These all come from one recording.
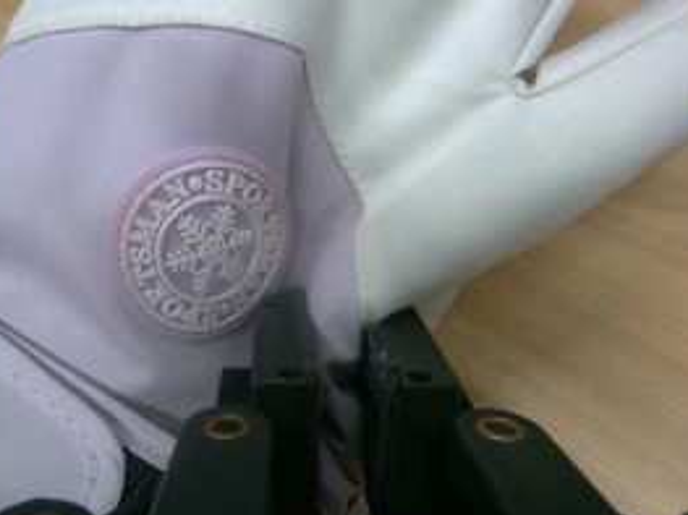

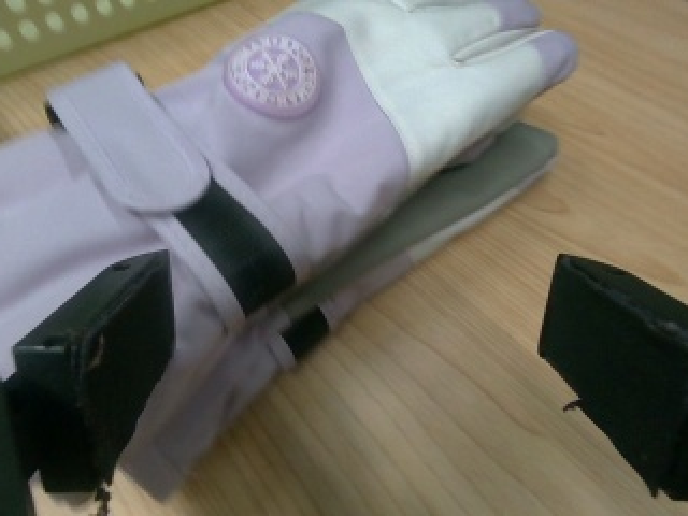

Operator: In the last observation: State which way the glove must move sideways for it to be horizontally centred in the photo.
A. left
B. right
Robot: A.
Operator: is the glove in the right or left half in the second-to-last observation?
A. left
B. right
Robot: A.
